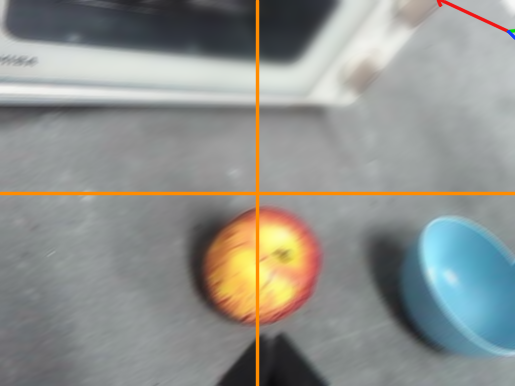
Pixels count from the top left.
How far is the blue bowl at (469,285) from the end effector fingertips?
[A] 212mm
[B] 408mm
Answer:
B
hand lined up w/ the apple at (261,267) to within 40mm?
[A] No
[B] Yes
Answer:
A
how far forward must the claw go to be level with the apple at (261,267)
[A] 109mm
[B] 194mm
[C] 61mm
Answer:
B
